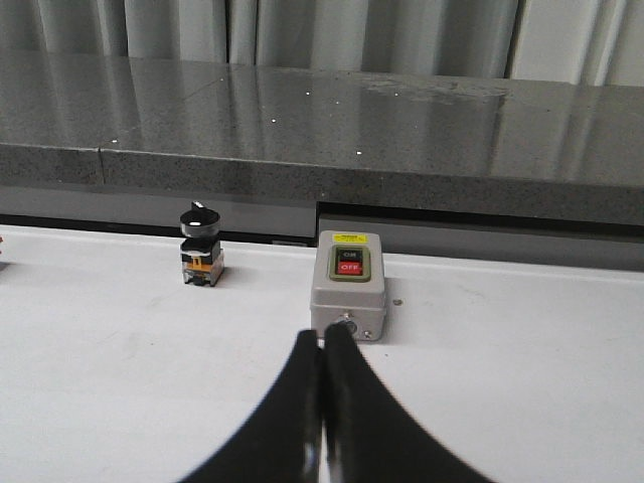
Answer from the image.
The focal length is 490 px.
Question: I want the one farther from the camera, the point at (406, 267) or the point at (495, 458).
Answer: The point at (406, 267).

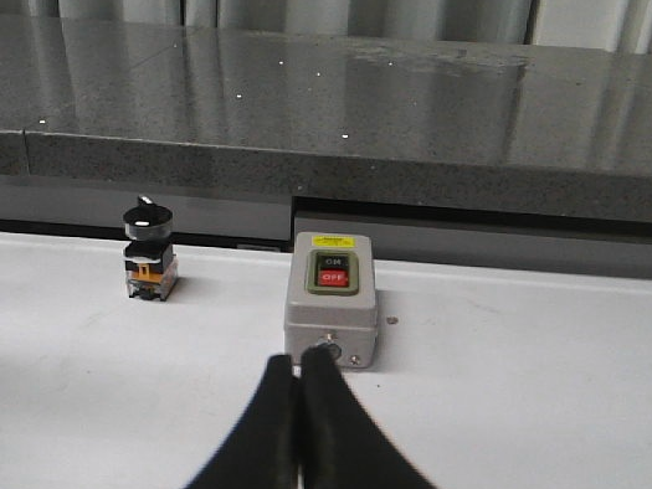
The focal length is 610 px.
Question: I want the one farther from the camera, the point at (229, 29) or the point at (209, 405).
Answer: The point at (229, 29).

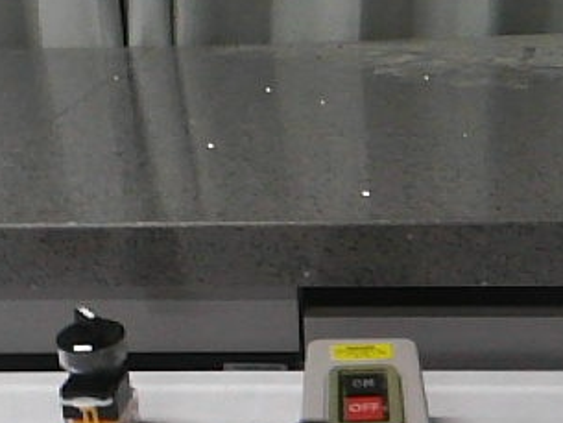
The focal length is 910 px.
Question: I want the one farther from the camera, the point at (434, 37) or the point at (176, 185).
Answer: The point at (434, 37).

